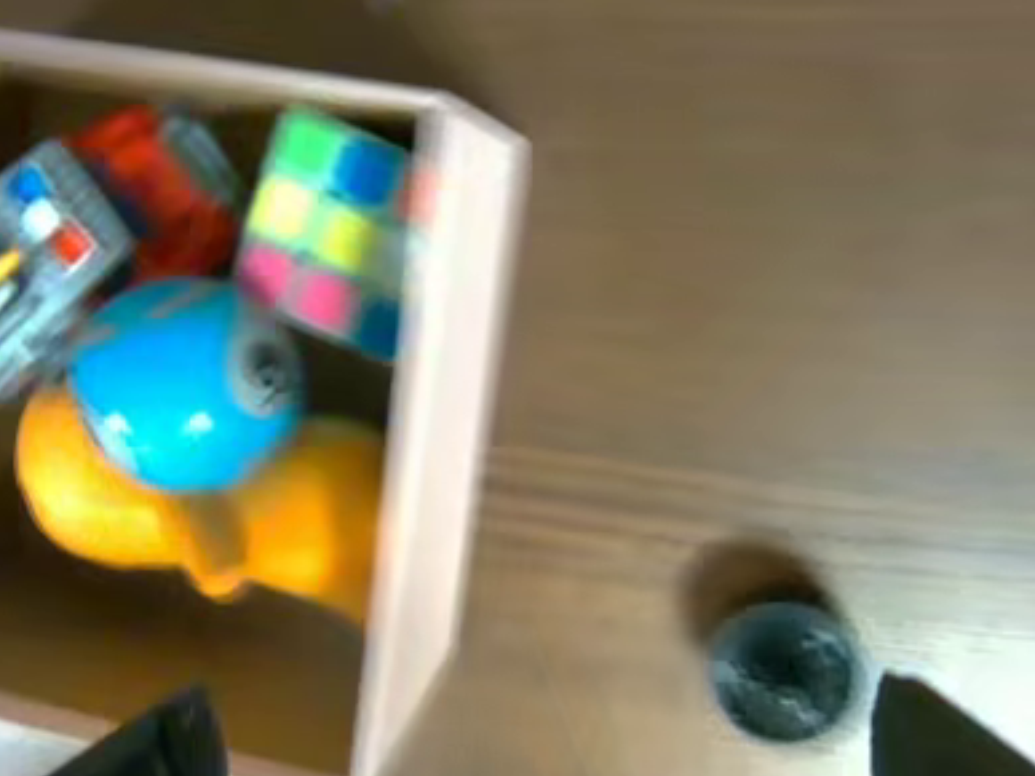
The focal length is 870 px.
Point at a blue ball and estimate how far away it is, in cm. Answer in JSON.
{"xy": [185, 375], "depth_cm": 23.1}
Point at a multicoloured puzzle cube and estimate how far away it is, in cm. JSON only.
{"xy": [322, 255], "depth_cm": 24.8}
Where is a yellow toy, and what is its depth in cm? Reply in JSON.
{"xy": [279, 533], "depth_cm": 25.5}
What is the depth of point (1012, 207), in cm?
26.8
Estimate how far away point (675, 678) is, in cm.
31.8
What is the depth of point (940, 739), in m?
0.08
